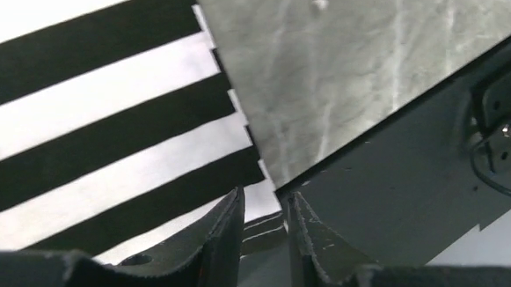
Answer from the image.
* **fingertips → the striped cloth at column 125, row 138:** 2.6 inches
